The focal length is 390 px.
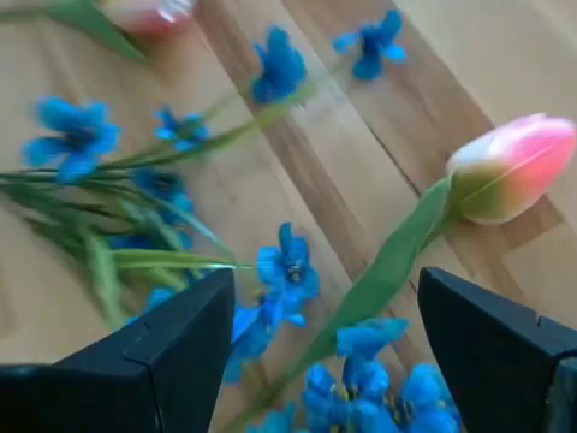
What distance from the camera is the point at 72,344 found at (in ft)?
0.716

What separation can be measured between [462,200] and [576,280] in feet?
0.189

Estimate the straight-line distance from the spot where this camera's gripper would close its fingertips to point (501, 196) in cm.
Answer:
7.8

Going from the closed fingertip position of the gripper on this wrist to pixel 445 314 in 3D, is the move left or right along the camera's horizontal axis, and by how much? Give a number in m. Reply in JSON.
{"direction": "right", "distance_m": 0.024}

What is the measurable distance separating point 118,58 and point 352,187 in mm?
161

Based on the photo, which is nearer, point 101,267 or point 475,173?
point 475,173

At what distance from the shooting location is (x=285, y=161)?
0.193 meters

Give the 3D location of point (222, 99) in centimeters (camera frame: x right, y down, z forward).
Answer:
(-3.5, -6.2, 20.8)

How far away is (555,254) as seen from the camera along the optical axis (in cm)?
15.5

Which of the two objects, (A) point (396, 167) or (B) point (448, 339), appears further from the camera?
(A) point (396, 167)

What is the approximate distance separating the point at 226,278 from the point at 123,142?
16.0 cm

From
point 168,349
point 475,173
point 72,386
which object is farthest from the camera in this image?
point 475,173

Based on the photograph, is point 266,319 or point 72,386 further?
point 266,319

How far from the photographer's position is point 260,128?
0.199 meters

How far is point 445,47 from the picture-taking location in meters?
0.177

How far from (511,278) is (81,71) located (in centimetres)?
26.0

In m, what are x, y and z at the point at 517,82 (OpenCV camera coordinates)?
(0.099, -0.058, 0.166)

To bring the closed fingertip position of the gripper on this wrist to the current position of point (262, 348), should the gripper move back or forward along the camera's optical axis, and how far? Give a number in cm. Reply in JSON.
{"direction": "forward", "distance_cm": 3.9}

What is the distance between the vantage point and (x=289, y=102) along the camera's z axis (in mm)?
196

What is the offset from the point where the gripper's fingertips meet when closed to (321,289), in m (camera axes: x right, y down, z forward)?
(0.003, 0.015, 0.072)

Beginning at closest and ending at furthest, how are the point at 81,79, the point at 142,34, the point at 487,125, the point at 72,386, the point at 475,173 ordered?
the point at 72,386, the point at 475,173, the point at 487,125, the point at 142,34, the point at 81,79

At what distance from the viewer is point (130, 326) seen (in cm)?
7.1

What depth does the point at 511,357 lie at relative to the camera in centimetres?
6.7

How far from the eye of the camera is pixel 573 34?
0.162 metres

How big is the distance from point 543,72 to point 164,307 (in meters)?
0.177

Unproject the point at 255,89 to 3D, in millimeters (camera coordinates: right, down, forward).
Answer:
(-17, -65, 202)

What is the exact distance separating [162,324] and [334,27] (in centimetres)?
17.3
